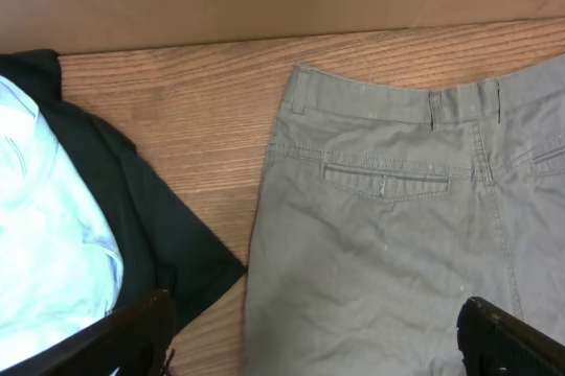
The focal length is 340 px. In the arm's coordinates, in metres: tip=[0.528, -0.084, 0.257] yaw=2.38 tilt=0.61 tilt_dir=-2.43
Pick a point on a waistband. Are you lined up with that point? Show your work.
Waistband: at (321, 92)
Going straight down, the gripper lands at: (301, 258)
Gap right in the image: about 0.020 m
Gap up in the image: about 0.182 m
Image right, in the arm's axes = (cos(yaw), sin(yaw)) = (cos(2.38), sin(2.38)) = (-0.724, 0.690)
Image up, in the arm's axes = (-sin(yaw), cos(yaw)) = (-0.690, -0.724)
Move = gap right * image right + gap up * image up = 0.020 * (-0.724, 0.690) + 0.182 * (-0.690, -0.724) = (-0.140, -0.118) m
Goal = tip + move = (0.528, -0.084) + (-0.140, -0.118) = (0.388, -0.202) m
Distance to move = sqrt((-0.140)^2 + (-0.118)^2) = 0.183 m
Lined up (within 0.02 m)? 0.183 >= 0.02, so no
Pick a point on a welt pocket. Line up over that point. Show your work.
Welt pocket: at (379, 184)
Going straight down, the gripper lands at: (301, 258)
Gap right in the image: about 0.083 m
Gap up in the image: about 0.079 m
Image right, in the arm's axes = (cos(yaw), sin(yaw)) = (cos(2.38), sin(2.38)) = (-0.724, 0.690)
Image up, in the arm's axes = (-sin(yaw), cos(yaw)) = (-0.690, -0.724)
Move = gap right * image right + gap up * image up = 0.083 * (-0.724, 0.690) + 0.079 * (-0.690, -0.724) = (-0.115, 0.000) m
Goal = tip + move = (0.528, -0.084) + (-0.115, 0.000) = (0.413, -0.084) m
Distance to move = sqrt((-0.115)^2 + 0.000^2) = 0.115 m
Already lined up (within 0.02 m)? 0.115 >= 0.02, so no
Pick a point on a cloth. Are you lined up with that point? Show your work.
Cloth: at (449, 194)
Going straight down, the gripper lands at: (301, 258)
Gap right in the image: about 0.160 m
Gap up in the image: about 0.070 m
Image right, in the arm's axes = (cos(yaw), sin(yaw)) = (cos(2.38), sin(2.38)) = (-0.724, 0.690)
Image up, in the arm's axes = (-sin(yaw), cos(yaw)) = (-0.690, -0.724)
Move = gap right * image right + gap up * image up = 0.160 * (-0.724, 0.690) + 0.070 * (-0.690, -0.724) = (-0.164, 0.060) m
Goal = tip + move = (0.528, -0.084) + (-0.164, 0.060) = (0.364, -0.024) m
Distance to move = sqrt((-0.164)^2 + 0.060^2) = 0.175 m
Lined up (within 0.02 m)? 0.175 >= 0.02, so no
